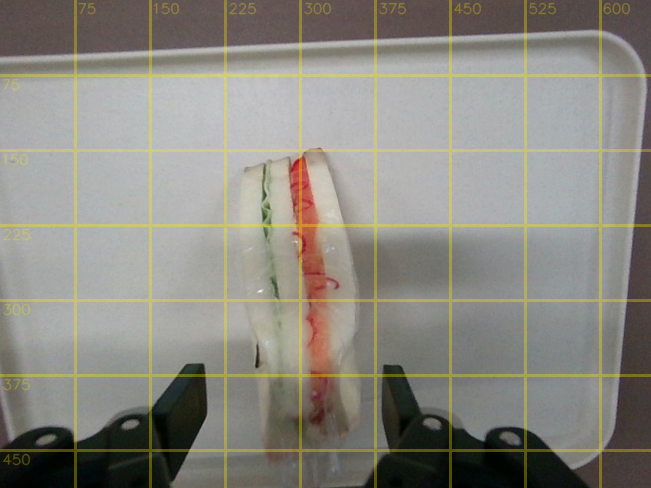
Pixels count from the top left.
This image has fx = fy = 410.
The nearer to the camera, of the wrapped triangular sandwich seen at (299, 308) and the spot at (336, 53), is the wrapped triangular sandwich seen at (299, 308).
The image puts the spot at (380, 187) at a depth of 0.23 metres.
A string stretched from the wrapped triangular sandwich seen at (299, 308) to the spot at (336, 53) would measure 0.14 metres.
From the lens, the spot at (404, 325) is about 0.25 metres away.
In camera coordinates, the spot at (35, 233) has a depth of 0.23 metres.
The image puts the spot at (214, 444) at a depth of 0.26 metres.
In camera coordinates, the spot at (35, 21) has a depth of 0.22 metres.
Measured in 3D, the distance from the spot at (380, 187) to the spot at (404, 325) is 0.09 metres.
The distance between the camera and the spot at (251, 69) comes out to 0.22 metres.
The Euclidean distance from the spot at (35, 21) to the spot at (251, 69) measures 0.12 metres.
